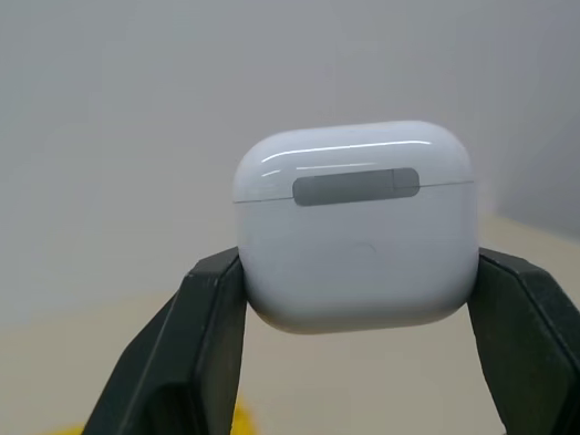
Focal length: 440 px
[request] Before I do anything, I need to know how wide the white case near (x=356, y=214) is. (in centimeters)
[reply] Approximately 4.8 cm.
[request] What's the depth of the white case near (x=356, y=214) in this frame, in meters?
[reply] 0.085 m, roughly.
